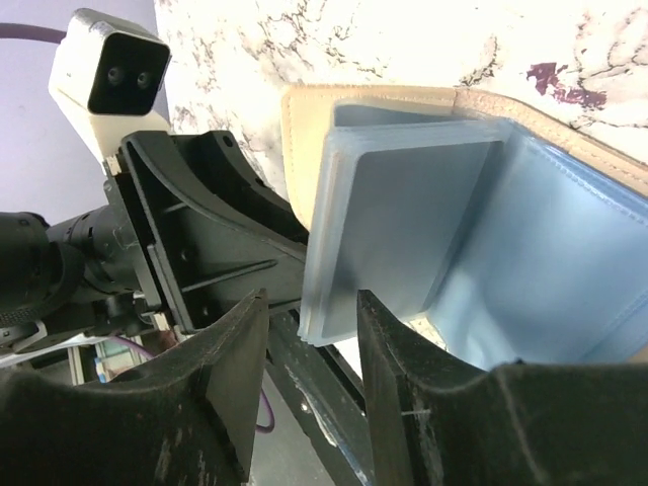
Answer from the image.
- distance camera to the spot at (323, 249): 12.8 centimeters
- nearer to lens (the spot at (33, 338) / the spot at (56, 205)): The spot at (33, 338)
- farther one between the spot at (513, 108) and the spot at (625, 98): The spot at (513, 108)
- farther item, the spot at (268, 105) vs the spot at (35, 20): The spot at (35, 20)
